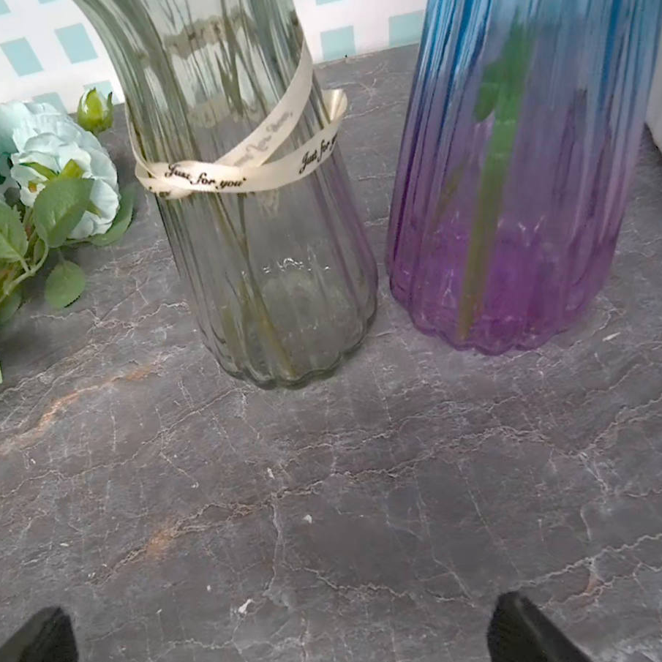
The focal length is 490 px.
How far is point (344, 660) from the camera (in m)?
0.212
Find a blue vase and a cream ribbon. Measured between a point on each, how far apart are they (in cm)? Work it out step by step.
Blue vase: pixel (540, 37), depth ≈ 15.2 cm
Cream ribbon: pixel (242, 171), depth ≈ 17.1 cm
Difference across the image ≈ 9.9 cm
Depth difference = 17.1 − 15.2 = 1.9 cm
Total distance = √(difference across the image² + depth difference²) = √(9.9² + 1.9²) = 10.1 cm
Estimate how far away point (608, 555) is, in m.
0.209
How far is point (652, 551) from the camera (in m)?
0.206
